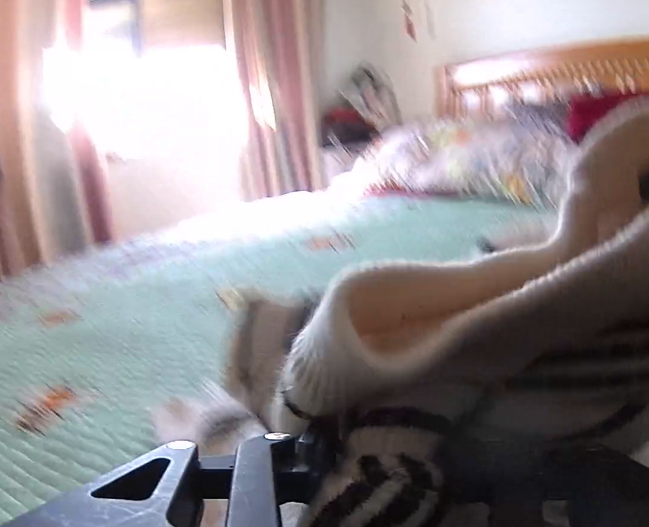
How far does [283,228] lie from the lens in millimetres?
1249

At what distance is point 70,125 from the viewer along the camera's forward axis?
210.9cm

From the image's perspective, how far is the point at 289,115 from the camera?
260.2 centimetres

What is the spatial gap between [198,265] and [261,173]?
174.4 cm

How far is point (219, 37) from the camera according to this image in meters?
2.992

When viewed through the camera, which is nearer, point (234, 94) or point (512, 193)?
point (512, 193)

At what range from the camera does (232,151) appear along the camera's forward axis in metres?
2.675

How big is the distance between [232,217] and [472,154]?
91.3 cm

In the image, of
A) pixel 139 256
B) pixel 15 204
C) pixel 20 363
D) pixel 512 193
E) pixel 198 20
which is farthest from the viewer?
pixel 198 20

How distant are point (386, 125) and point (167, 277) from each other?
203.8cm

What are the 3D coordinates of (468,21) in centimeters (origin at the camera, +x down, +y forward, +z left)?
(-121.3, 189.7, -65.7)

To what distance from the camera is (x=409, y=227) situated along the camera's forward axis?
999mm

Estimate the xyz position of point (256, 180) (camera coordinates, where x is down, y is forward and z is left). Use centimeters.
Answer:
(-49.7, 263.3, 41.2)

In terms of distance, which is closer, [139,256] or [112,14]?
[139,256]

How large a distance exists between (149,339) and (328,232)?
23.10 inches

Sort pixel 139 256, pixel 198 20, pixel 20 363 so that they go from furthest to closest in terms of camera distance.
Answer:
pixel 198 20 > pixel 139 256 > pixel 20 363

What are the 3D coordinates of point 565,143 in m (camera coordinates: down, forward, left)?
(-0.295, 0.908, -0.546)

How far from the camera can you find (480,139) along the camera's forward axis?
1.226m

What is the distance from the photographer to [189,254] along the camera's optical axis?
1119 millimetres

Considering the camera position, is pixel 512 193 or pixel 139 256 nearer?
pixel 512 193

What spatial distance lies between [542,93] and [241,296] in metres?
1.433

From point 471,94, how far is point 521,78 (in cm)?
31.7

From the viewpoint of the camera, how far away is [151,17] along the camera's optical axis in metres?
2.847
